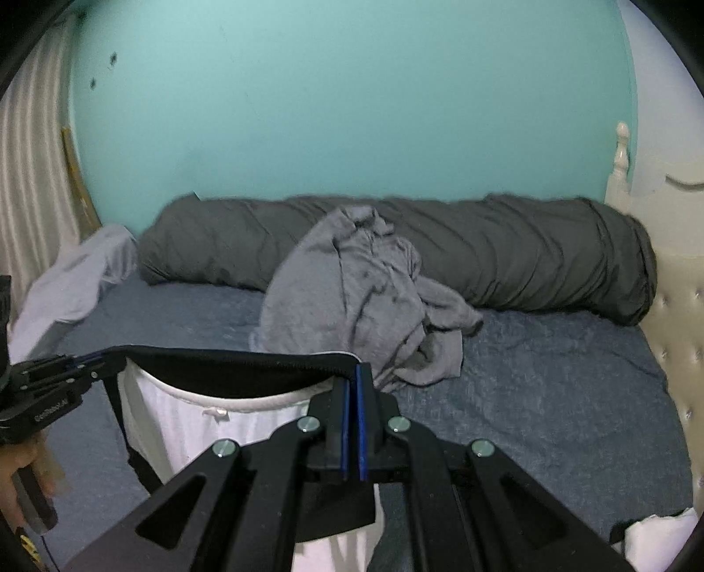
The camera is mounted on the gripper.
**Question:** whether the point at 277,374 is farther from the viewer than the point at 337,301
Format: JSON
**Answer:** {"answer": false}

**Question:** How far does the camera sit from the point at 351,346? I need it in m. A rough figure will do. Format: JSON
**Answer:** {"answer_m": 0.48}

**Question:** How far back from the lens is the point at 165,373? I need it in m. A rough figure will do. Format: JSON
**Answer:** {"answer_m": 0.14}

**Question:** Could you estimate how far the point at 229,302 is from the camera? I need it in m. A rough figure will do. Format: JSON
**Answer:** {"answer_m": 0.73}

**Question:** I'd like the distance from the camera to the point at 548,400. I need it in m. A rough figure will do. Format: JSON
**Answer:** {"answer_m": 0.42}

